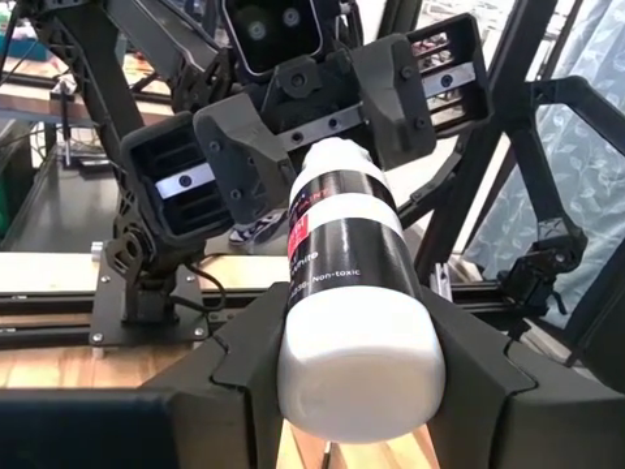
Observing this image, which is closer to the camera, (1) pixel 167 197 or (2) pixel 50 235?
(1) pixel 167 197

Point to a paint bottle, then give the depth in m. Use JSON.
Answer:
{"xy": [347, 261], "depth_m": 0.089}

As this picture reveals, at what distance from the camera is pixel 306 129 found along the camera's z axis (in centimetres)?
21.5

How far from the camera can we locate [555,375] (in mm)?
62

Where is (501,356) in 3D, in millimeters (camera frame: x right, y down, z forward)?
(31, 20, 68)

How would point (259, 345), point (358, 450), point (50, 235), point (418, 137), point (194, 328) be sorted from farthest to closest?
point (50, 235) → point (194, 328) → point (358, 450) → point (418, 137) → point (259, 345)

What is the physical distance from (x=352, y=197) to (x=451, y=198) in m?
0.467

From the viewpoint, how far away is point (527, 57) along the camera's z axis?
1.539 feet

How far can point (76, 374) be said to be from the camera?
443 millimetres

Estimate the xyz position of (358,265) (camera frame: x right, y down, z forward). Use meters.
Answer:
(0.010, 0.006, 0.087)

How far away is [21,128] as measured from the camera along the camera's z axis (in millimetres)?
2054

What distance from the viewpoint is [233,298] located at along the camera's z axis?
22.96 inches

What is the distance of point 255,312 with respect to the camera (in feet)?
0.284

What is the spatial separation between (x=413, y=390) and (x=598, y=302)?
2.354 m

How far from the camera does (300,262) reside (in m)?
0.098

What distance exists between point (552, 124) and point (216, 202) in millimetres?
2375

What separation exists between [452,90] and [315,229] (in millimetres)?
157

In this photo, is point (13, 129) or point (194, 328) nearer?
point (194, 328)
